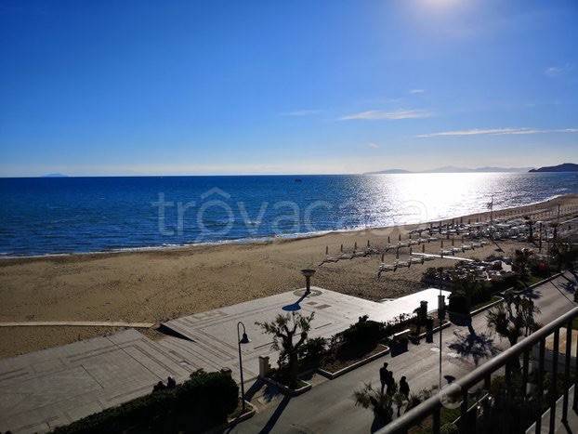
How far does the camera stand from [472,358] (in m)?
17.0

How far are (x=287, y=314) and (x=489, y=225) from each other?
1676 inches

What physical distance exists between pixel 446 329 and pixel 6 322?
72.3 feet

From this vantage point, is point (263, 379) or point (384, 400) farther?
point (263, 379)

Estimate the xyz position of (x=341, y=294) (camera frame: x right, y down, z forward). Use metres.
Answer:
(3.07, 4.51, 27.38)

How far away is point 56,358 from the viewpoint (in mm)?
18688

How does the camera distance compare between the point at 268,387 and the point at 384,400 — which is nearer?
the point at 384,400

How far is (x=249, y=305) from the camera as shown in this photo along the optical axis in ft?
83.1

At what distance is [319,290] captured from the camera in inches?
1107

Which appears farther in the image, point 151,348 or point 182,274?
point 182,274

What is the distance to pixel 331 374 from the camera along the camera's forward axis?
15.8 metres

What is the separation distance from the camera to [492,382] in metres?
3.42

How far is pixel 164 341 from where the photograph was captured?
2039cm

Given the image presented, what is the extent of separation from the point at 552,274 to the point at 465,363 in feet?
55.4

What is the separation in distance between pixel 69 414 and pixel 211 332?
7.58 m

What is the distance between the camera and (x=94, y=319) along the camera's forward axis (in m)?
24.5

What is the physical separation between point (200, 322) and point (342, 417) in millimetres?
11077

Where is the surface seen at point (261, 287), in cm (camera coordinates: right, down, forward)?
(-175, 452, 2991)

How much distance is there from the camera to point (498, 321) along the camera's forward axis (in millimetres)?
16359

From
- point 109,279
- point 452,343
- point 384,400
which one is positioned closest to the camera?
point 384,400

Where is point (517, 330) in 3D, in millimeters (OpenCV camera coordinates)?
(7259, 3607, 14883)

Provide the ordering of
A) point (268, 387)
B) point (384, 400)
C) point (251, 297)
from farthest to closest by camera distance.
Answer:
point (251, 297)
point (268, 387)
point (384, 400)

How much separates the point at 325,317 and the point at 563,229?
45.2 m
